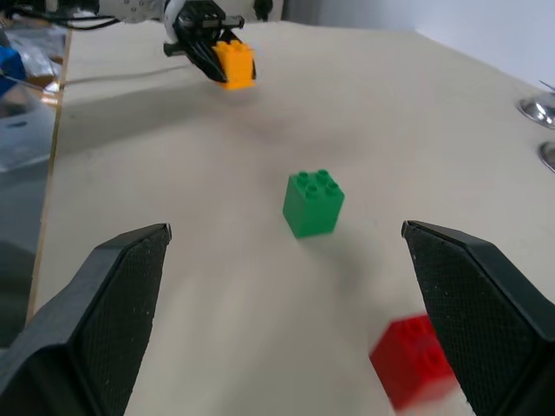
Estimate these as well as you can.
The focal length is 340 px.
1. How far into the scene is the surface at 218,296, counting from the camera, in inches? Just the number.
8.3
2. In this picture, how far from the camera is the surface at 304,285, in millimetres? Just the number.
225
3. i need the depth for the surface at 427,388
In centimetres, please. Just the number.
15.7
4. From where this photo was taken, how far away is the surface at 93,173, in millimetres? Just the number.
289
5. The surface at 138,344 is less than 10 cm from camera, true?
Yes
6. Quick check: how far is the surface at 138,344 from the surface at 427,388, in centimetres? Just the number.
14.0
